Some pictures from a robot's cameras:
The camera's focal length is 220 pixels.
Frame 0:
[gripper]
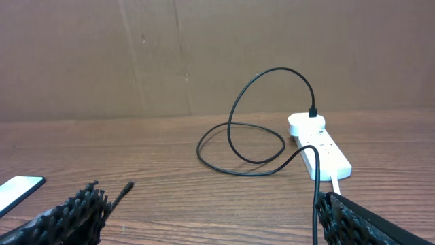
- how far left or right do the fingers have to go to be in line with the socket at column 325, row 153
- My estimate is 19.2 centimetres to the right.
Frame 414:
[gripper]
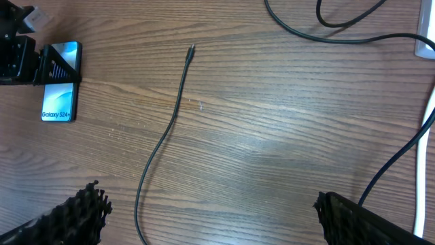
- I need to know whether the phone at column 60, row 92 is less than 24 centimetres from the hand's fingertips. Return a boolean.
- false
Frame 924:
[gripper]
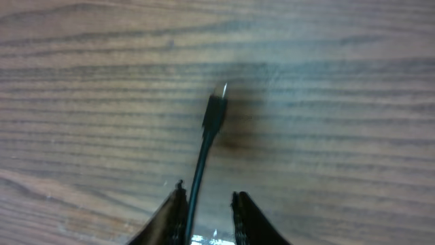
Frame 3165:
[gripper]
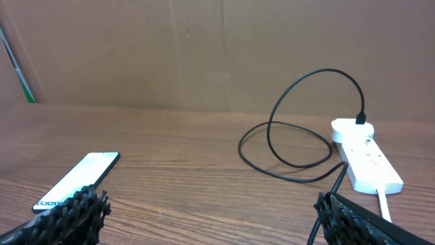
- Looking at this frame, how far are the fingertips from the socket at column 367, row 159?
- Around 37.1 centimetres, I'd say.
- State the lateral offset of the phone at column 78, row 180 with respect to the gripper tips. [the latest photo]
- Just about 25.0 centimetres to the left.
